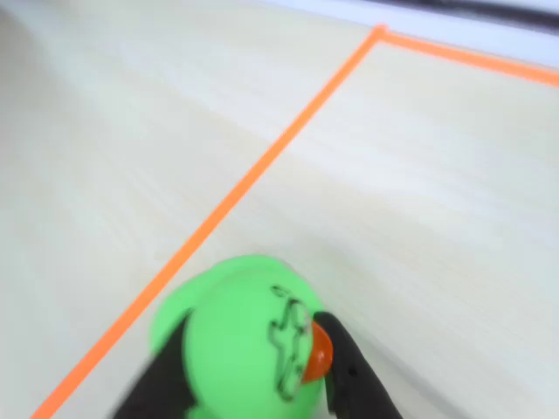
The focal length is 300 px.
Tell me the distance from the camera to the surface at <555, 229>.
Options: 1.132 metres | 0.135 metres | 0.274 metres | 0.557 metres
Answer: 0.135 metres
